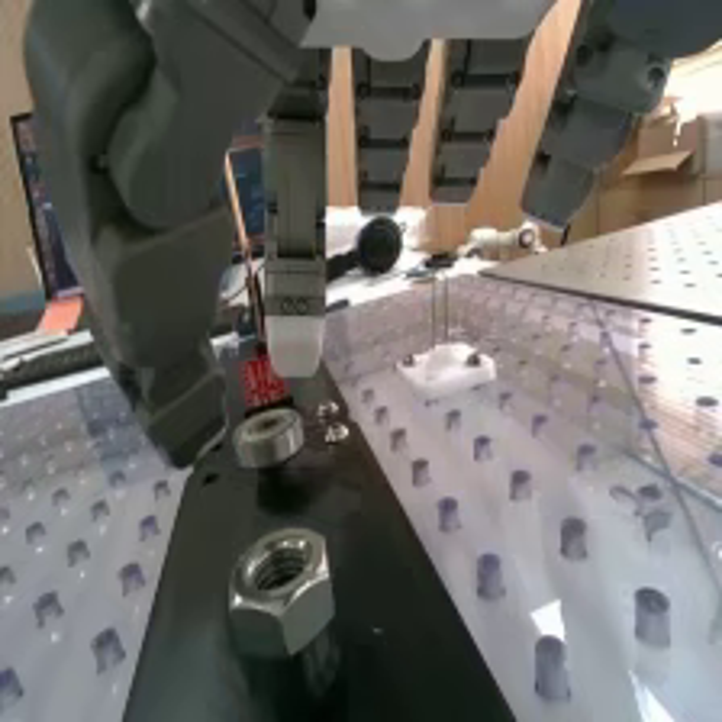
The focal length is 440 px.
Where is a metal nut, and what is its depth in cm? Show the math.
Pixel: (282, 594)
Edges: (230, 593), (330, 593)
Size in pixels = 330 - 230 = 100 px
Actual size: about 1.8 cm
Distance from the camera = focal length * actual size / size in pixels = 440 * 1.8 / 100 = 7.9 cm
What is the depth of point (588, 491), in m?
0.128
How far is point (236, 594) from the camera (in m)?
0.081
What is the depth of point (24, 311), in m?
2.225
